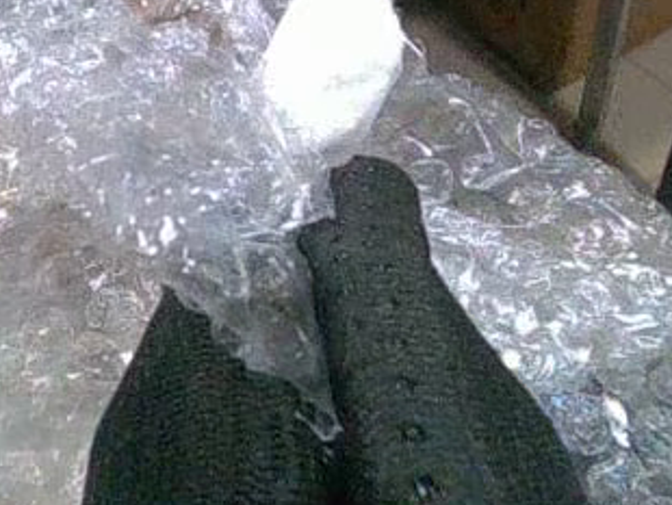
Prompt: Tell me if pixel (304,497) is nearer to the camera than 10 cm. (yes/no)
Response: Yes.

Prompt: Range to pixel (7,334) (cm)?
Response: It's 10.6 cm away.

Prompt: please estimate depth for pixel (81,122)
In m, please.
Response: It's roughly 0.080 m from the lens.

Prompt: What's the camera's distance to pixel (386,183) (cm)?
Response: Its depth is about 8.8 cm.

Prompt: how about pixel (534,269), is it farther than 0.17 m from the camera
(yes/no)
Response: No.

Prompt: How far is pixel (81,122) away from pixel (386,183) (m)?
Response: Around 0.030 m.

